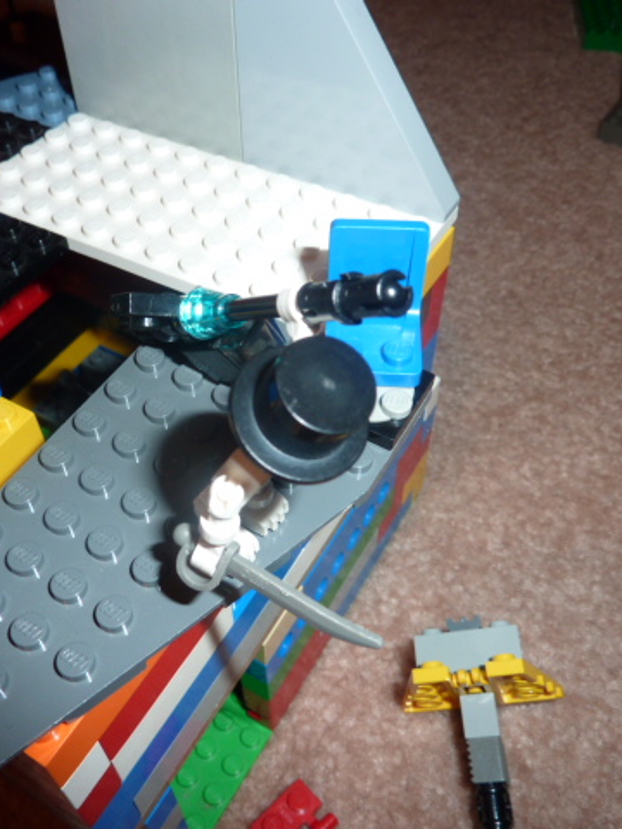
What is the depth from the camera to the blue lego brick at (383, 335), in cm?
13.2
